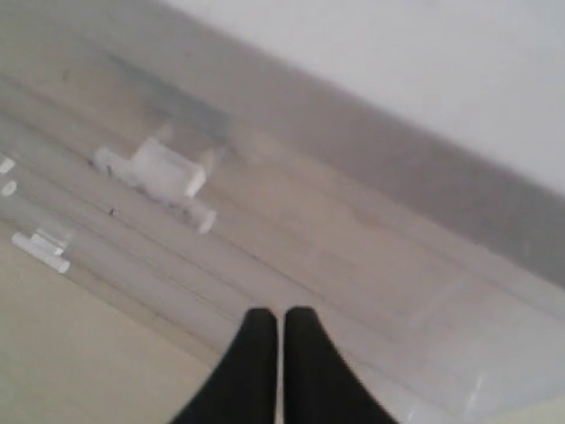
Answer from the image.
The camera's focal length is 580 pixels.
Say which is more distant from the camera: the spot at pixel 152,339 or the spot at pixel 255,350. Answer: spot at pixel 152,339
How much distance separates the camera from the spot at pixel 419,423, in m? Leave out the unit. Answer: 0.28
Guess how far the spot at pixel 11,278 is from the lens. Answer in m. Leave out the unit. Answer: 0.30
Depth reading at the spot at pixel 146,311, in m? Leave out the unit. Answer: 0.30
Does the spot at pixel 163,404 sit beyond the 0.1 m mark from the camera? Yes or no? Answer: yes
